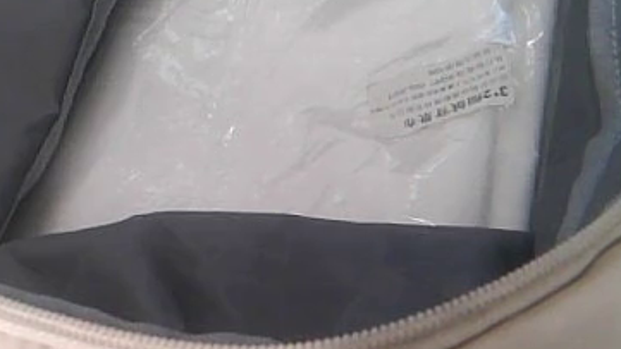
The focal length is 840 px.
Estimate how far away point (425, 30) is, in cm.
32.0
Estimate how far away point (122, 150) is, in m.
0.327
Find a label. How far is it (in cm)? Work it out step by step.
Position in the image: (429, 95)
Edges: (371, 113), (509, 73)
Size in pixels = sqrt((509 - 371)**2 + (113 - 73)**2) = 144 px
Real size ~ 4.9 cm
Depth = focal length * real size / size in pixels = 840 * 4.9 / 144 = 28.6 cm
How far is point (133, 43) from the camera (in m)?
0.352
